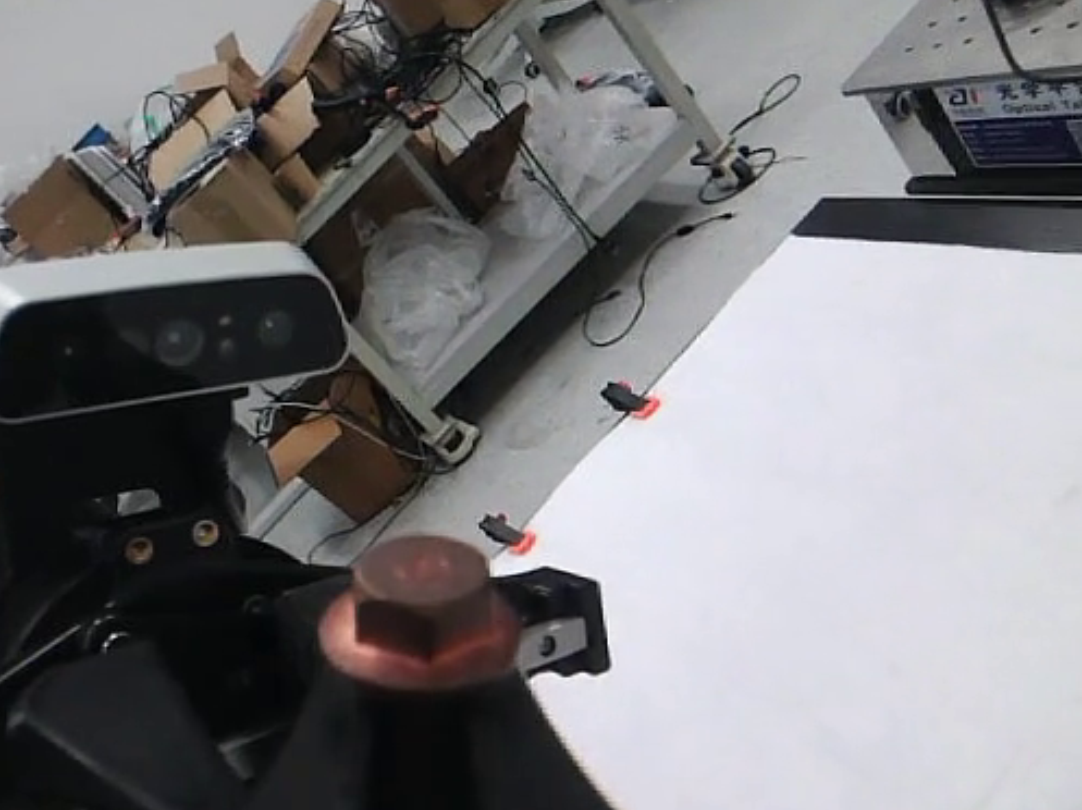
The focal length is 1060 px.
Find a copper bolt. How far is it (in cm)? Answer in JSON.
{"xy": [423, 623], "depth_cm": 10.9}
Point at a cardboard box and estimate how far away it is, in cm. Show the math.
Pixel: (349, 467)
Endpoints: (307, 393), (369, 516)
Span in the image = √((369 - 307)² + (516 - 393)²) = 138 px
True span ≈ 34.0 cm
Distance from the camera = focal length · true span / span in the image = 1060 · 34.0 / 138 = 261.2 cm
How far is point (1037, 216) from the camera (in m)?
0.637
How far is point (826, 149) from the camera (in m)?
2.549
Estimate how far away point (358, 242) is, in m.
3.101
